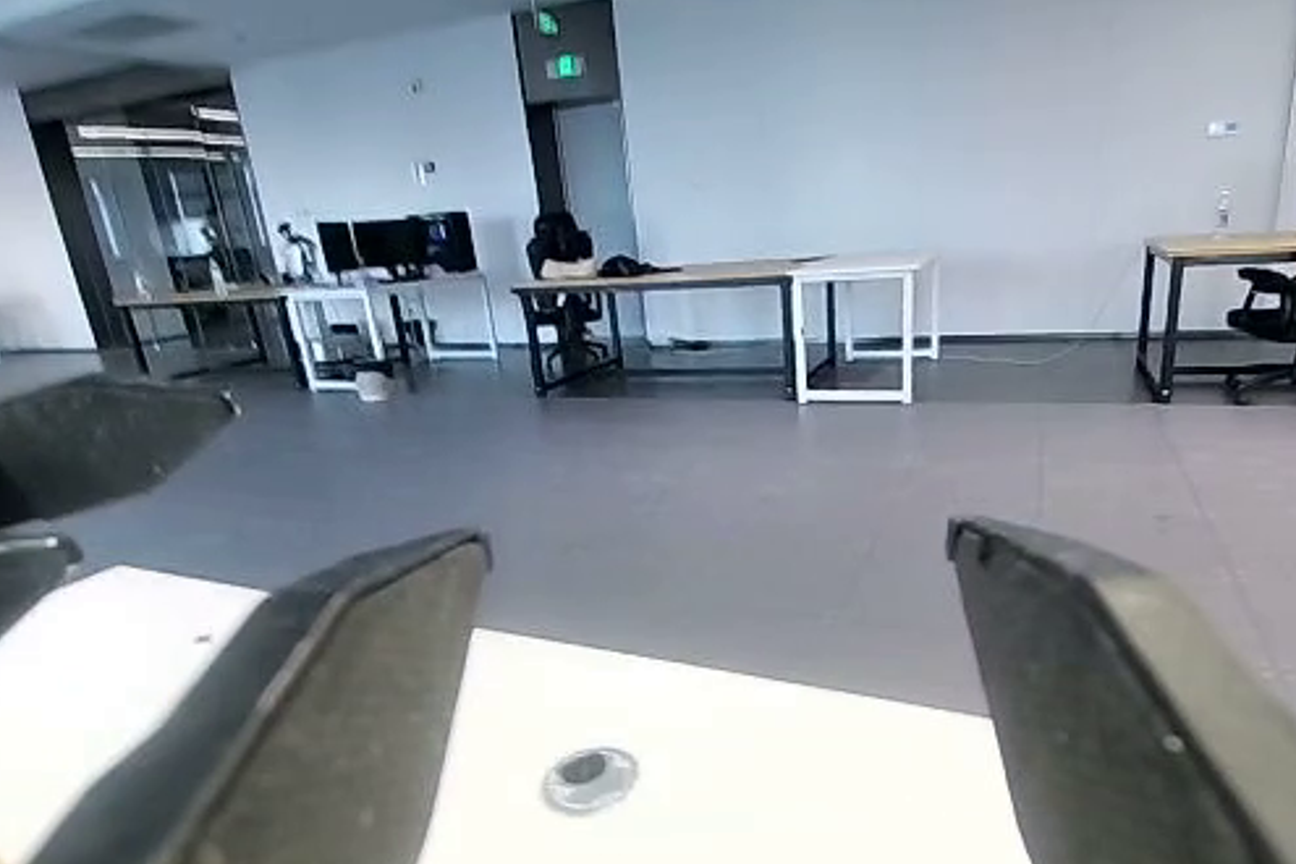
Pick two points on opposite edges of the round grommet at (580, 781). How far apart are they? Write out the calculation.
True size ≈ 5.0 cm
Edge pixels: (543, 781), (634, 781)
Apparent size = 634 - 543 = 91 px
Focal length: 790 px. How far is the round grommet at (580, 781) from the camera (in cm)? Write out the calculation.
Distance from the camera = focal length × true size / apparent size = 790 × 5.0 / 91 = 43.4 cm
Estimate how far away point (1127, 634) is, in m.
0.067
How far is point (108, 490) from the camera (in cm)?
19.4
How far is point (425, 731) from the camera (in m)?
0.081
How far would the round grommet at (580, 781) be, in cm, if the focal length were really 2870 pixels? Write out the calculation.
Distance from the camera = focal length × true size / apparent size = 2870 × 5.0 / 91 = 157.7 cm
